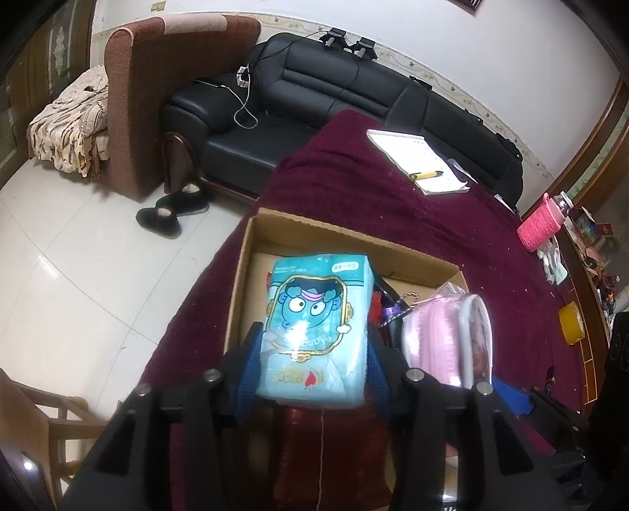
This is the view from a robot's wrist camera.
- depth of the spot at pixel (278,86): 40.6 inches
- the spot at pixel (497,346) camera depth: 9.0 inches
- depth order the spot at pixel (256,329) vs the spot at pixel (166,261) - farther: the spot at pixel (166,261)
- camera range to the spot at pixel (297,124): 44.4 inches
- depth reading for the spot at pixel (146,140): 31.9 inches
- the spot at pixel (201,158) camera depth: 36.1 inches
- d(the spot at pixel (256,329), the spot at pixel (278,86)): 53.5 inches
